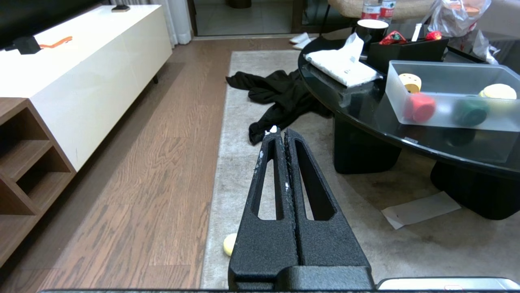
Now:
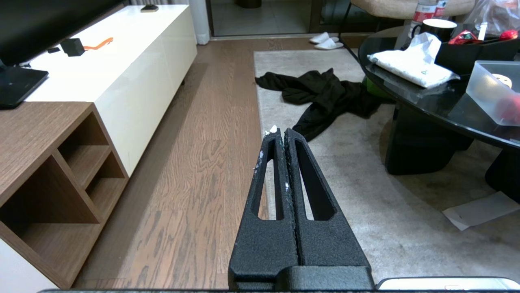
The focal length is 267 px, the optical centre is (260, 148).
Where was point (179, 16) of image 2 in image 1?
[148, 16]
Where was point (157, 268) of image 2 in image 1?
[92, 259]
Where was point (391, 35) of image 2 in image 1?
[340, 35]
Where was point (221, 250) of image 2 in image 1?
[158, 243]
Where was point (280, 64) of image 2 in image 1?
[255, 64]
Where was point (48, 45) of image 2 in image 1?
[9, 42]
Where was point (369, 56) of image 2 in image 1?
[304, 55]
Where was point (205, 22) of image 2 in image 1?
[186, 22]
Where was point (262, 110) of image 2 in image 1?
[227, 109]
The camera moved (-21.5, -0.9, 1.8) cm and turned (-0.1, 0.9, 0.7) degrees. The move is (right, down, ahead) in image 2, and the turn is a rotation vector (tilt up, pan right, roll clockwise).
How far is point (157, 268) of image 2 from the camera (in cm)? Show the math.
Same point in image 1: (92, 259)
Lens distortion: small
With the camera's turn undone = (92, 259) rotated by (0.1, -0.9, -0.7) degrees = (88, 262)
Parallax in x = 88 - 157 = -69 px
Pixels from centre = 88 - 260 = -172 px
Depth = (focal length * move right - pixels from centre * move ahead) / parallax = (267 * (-21.5) - (-172) * 1.8) / (-69) = (-5740.5 - (-309.6)) / (-69) = -5430.9 / (-69) = 78.7 cm
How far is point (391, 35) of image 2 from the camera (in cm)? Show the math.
Same point in image 1: (340, 35)
Lens distortion: small
With the camera's turn undone = (340, 35) rotated by (0.1, -0.9, -0.7) degrees = (334, 34)
Parallax in x = 334 - 391 = -57 px
Pixels from centre = 334 - 260 = 74 px
Depth = (focal length * move right - pixels from centre * move ahead) / parallax = (267 * (-21.5) - 74 * 1.8) / (-57) = (-5740.5 - 133.2) / (-57) = -5873.7 / (-57) = 103.0 cm
